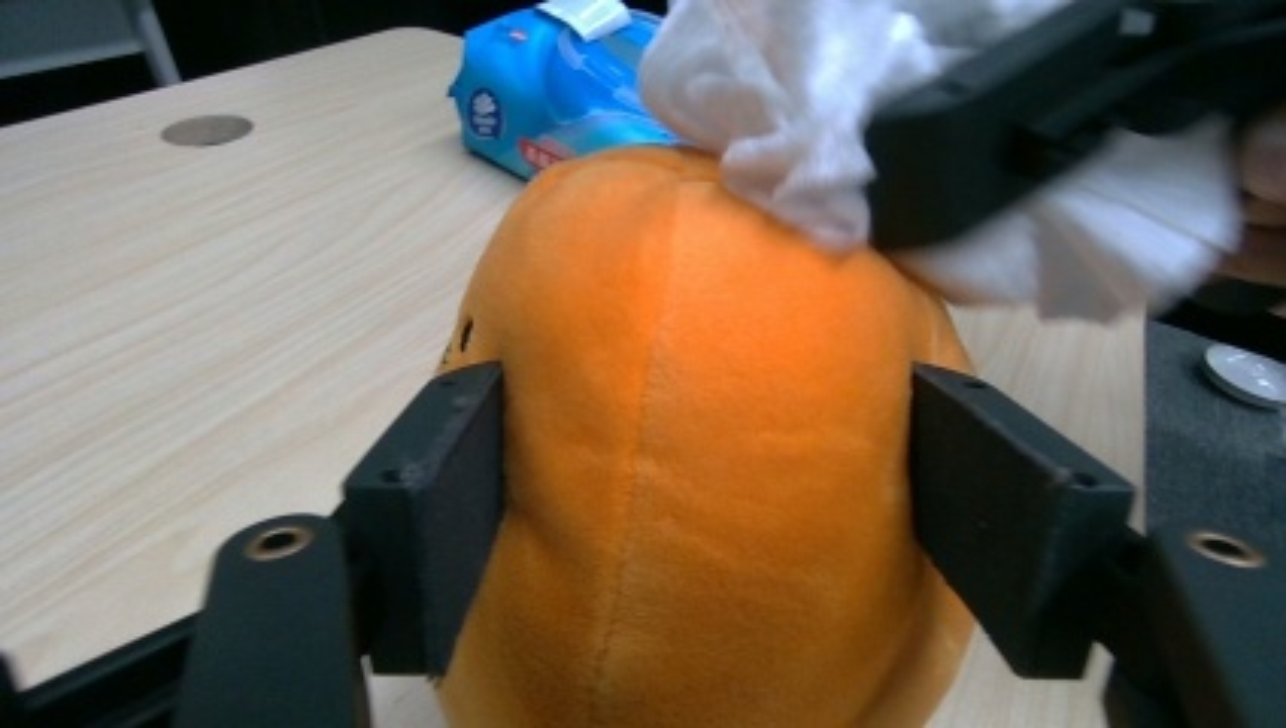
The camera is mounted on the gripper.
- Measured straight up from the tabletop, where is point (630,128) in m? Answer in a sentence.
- Its height is 0.054 meters.
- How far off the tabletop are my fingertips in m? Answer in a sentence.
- I'd estimate 0.096 meters.
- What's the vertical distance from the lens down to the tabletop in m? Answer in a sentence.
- The camera is at 0.174 meters.
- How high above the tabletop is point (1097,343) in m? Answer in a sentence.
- Its height is 0.000 meters.
